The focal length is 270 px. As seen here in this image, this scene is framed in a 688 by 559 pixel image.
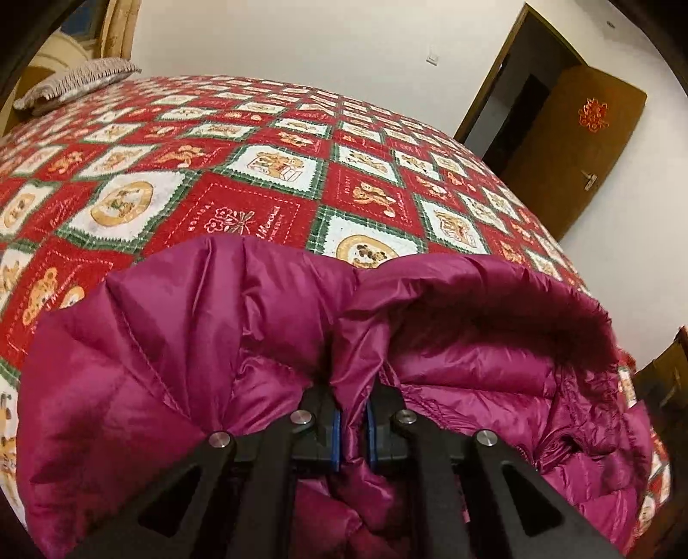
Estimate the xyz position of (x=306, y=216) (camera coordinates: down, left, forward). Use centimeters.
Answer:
(-5.7, 2.9, 18.1)

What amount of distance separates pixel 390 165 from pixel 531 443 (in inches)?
13.70

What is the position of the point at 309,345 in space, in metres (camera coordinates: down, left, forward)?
(0.020, 0.015, 0.103)

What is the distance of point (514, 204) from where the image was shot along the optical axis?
476mm

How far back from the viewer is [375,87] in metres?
1.413

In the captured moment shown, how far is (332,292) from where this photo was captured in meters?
0.113

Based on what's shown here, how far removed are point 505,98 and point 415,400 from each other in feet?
14.538

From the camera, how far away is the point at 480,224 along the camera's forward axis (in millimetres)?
305

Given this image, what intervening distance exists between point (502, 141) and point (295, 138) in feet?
13.411

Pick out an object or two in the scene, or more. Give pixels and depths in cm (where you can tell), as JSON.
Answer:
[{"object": "grey pillow", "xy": [73, 84]}, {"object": "brown door", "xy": [572, 146]}, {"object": "magenta puffer jacket", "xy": [172, 344], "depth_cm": 8.0}, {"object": "bed", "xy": [267, 142], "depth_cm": 25.3}]

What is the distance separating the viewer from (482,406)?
0.122 m

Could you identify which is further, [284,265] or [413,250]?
[413,250]

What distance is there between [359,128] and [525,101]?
4009 millimetres

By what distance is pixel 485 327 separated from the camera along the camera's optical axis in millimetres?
134

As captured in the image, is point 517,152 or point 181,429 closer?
point 181,429

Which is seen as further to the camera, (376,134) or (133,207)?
(376,134)

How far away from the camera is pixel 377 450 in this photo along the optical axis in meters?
0.065

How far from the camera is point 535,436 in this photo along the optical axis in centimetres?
12.0
